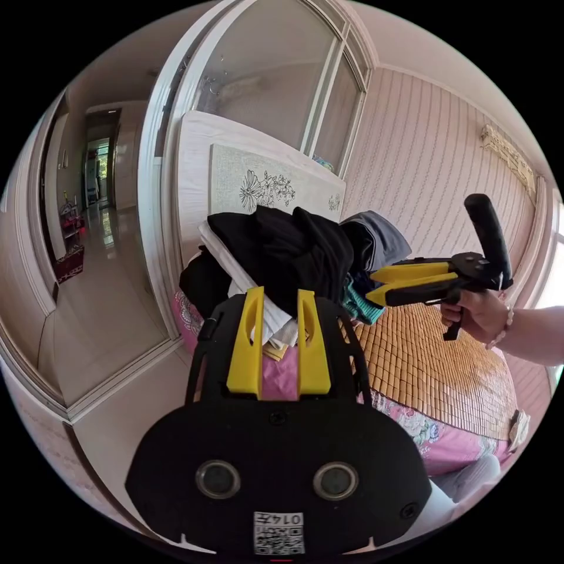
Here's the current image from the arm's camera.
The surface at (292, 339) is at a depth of 29.3cm.
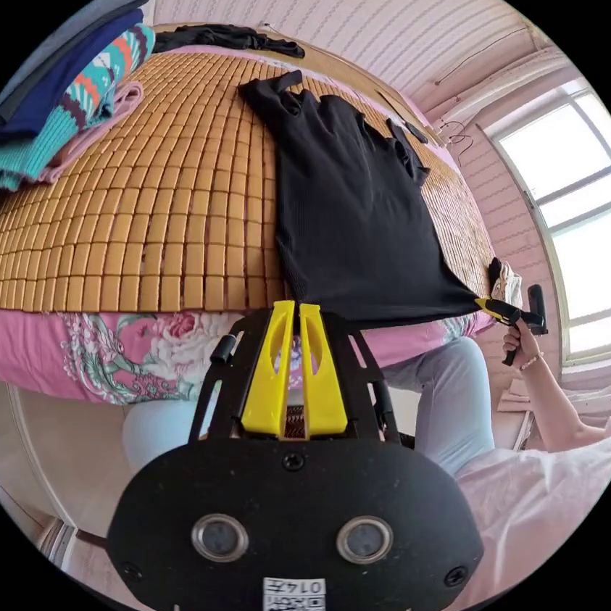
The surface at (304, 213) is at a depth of 28.3cm.
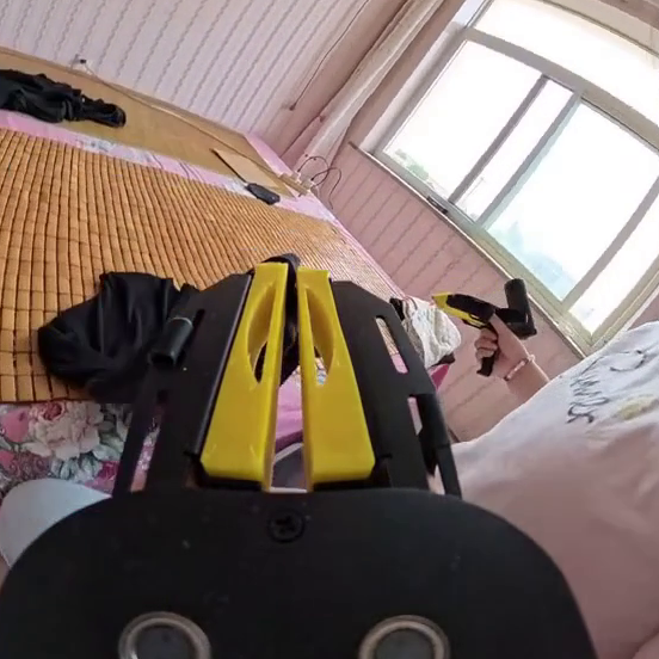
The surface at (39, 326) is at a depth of 43.4cm.
